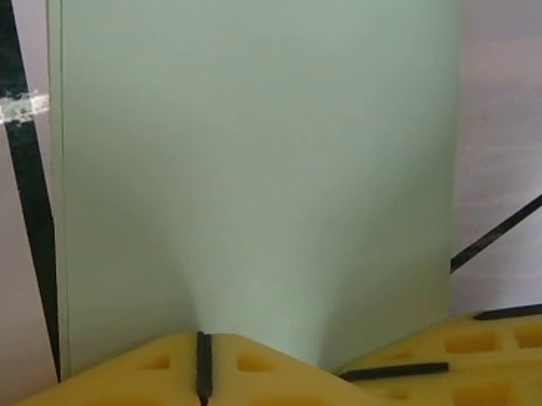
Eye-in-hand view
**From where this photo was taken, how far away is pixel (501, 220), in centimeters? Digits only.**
18.2

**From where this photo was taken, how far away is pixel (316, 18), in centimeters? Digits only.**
11.0

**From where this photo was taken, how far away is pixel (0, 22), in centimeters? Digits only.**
6.7

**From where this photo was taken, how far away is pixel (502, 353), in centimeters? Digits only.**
11.8

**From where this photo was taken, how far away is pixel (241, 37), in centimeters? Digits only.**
9.6

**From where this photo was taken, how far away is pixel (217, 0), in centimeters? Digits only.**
9.2

